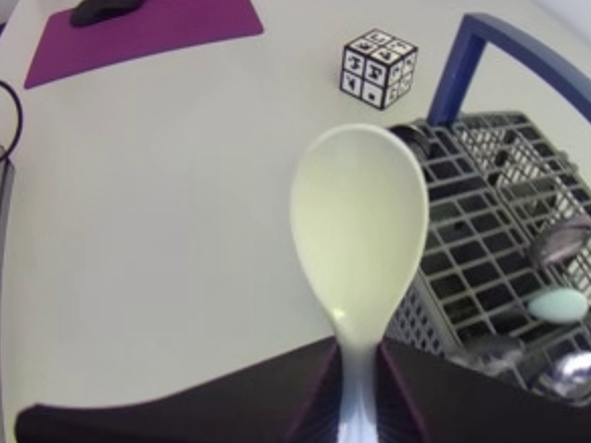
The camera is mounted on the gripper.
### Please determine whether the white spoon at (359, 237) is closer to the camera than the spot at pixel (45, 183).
yes

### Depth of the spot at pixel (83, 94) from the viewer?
roughly 52.3 centimeters

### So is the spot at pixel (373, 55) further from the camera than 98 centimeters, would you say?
no

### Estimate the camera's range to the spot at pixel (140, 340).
roughly 32.7 centimeters

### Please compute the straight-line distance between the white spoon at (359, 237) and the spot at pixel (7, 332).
roughly 35.7 centimeters

